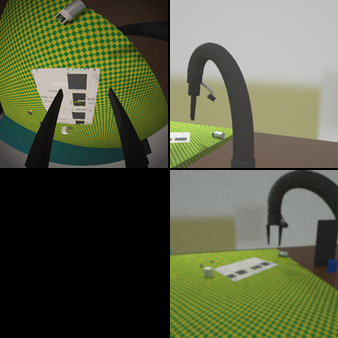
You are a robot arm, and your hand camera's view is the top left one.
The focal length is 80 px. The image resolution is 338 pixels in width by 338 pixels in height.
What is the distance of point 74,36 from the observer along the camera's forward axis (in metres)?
0.168

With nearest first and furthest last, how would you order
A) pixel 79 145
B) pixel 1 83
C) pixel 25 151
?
pixel 1 83 → pixel 25 151 → pixel 79 145

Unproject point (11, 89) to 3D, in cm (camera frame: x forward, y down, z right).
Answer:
(26.3, 2.5, -32.4)

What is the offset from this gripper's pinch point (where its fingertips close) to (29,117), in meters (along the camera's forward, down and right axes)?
(0.257, 0.191, -0.331)

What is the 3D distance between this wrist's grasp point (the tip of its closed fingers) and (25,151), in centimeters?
71.7

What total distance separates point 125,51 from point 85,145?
86.7cm

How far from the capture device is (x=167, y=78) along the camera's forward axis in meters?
1.243

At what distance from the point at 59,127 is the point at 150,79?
502mm

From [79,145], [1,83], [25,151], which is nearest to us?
[1,83]

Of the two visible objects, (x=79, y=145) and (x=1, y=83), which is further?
(x=79, y=145)

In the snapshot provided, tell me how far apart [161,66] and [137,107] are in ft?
5.334

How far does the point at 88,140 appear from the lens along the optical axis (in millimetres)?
537

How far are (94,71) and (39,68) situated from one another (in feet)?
0.525

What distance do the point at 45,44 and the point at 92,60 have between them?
0.131 metres

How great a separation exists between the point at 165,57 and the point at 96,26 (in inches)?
74.30

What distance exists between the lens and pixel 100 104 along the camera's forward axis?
292 millimetres

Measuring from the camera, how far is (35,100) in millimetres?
289

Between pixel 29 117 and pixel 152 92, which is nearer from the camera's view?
pixel 152 92

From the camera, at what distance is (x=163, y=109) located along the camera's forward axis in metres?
0.351

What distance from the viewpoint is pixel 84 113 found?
321mm

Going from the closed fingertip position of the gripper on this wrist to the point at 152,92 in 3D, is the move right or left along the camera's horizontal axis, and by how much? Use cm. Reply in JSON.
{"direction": "right", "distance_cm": 29.4}

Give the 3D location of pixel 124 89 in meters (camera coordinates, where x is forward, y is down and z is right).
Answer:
(0.252, 0.019, 0.138)

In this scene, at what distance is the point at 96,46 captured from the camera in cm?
18.1

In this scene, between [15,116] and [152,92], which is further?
[15,116]

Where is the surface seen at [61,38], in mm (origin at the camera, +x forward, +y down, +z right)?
(170, -109, -55)

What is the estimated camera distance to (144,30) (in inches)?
10.38
